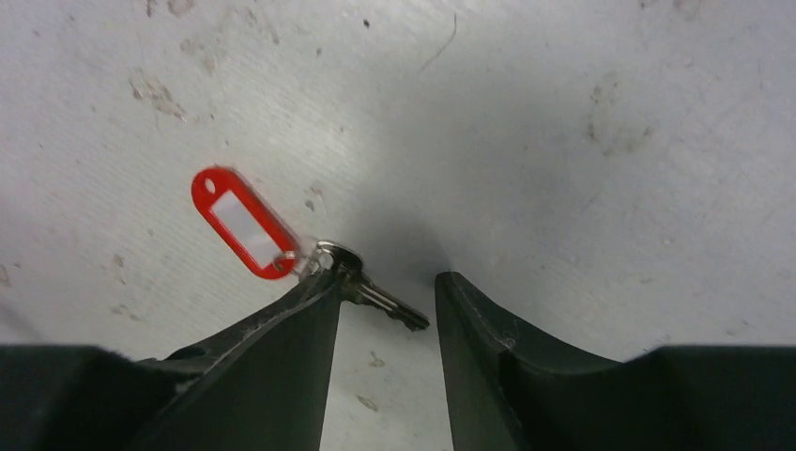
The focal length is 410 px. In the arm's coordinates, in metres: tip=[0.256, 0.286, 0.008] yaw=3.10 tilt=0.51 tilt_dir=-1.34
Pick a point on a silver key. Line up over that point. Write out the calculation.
Silver key: at (335, 257)
Spot straight below the gripper: (388, 270)
Error right in the picture ~ -0.020 m
Error up in the picture ~ 0.004 m
Picture right, in the arm's axes = (cos(yaw), sin(yaw)) = (cos(3.10), sin(3.10)) = (-0.999, 0.042)
Picture up, in the arm's axes = (-sin(yaw), cos(yaw)) = (-0.042, -0.999)
Move = error right * picture right + error up * picture up = -0.020 * (-0.999, 0.042) + 0.004 * (-0.042, -0.999) = (0.020, -0.005) m
Goal = tip + move = (0.256, 0.286) + (0.020, -0.005) = (0.276, 0.281) m
Distance to move = sqrt(0.020**2 + (-0.005)**2) = 0.021 m
Lined up before moving (within 0.02 m)? 0.021 >= 0.02, so no
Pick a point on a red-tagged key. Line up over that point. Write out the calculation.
Red-tagged key: at (238, 216)
Spot straight below the gripper: (388, 270)
Error right in the picture ~ -0.057 m
Error up in the picture ~ 0.019 m
Picture right, in the arm's axes = (cos(yaw), sin(yaw)) = (cos(3.10), sin(3.10)) = (-0.999, 0.042)
Picture up, in the arm's axes = (-sin(yaw), cos(yaw)) = (-0.042, -0.999)
Move = error right * picture right + error up * picture up = -0.057 * (-0.999, 0.042) + 0.019 * (-0.042, -0.999) = (0.056, -0.021) m
Goal = tip + move = (0.256, 0.286) + (0.056, -0.021) = (0.312, 0.265) m
Distance to move = sqrt(0.056**2 + (-0.021)**2) = 0.060 m
Lined up before moving (within 0.02 m)? 0.060 >= 0.02, so no
